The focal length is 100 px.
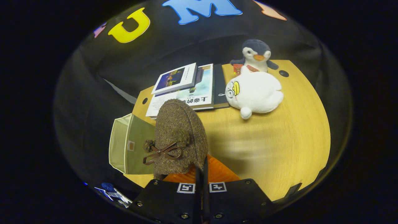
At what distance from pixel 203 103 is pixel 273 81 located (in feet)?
0.829

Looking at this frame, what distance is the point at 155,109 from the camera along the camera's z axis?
443 mm

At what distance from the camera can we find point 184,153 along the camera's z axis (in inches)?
4.40

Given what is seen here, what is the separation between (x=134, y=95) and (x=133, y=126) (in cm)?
82.0

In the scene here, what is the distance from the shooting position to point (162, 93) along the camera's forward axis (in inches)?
18.31

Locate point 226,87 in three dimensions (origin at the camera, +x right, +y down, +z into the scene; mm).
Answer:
(87, -117, 349)

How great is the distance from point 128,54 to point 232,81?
29.36 inches

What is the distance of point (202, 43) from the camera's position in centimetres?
43.0

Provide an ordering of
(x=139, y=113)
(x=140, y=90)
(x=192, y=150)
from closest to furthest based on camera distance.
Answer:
1. (x=192, y=150)
2. (x=139, y=113)
3. (x=140, y=90)

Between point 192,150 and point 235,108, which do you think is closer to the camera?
point 192,150

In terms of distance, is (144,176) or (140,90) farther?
(140,90)

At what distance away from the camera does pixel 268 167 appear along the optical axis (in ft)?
0.772

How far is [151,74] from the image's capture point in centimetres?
65.7

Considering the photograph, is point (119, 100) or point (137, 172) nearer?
point (137, 172)

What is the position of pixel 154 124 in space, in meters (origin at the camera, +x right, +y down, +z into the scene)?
(-0.264, 0.056, 0.513)

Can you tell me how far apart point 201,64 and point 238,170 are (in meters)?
0.670

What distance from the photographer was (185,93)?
40.7cm

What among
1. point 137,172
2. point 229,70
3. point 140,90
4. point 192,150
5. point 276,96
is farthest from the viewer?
point 140,90

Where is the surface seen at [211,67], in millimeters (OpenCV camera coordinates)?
(44, -268, 434)

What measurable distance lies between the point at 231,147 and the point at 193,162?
0.803 feet

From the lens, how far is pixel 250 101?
27.5cm

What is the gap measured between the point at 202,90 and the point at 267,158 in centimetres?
36.5

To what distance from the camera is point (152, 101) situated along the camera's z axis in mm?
484
